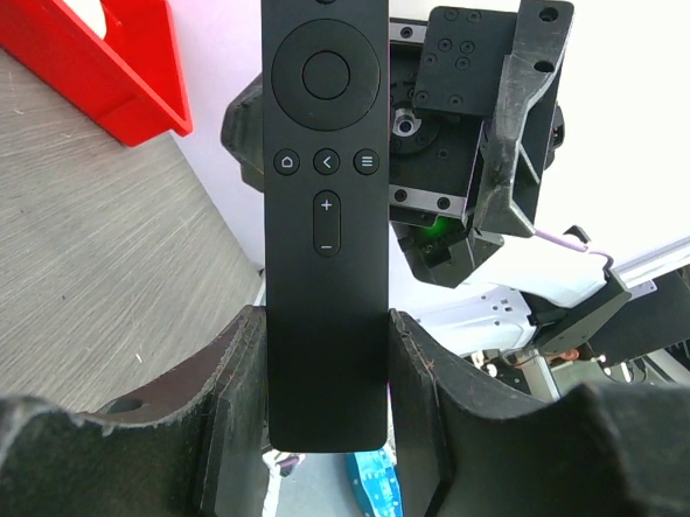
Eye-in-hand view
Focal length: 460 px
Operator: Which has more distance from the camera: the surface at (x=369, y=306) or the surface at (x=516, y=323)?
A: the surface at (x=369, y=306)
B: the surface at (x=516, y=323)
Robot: B
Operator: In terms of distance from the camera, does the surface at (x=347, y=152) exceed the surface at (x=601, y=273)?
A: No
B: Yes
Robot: A
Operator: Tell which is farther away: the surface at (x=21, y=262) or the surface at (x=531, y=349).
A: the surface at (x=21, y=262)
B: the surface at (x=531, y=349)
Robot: B
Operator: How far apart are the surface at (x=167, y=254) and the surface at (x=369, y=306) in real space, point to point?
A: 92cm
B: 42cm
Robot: B
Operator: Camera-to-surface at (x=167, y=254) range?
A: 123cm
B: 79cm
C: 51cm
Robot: C
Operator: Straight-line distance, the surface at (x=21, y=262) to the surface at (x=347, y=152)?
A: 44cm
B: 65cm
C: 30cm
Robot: C
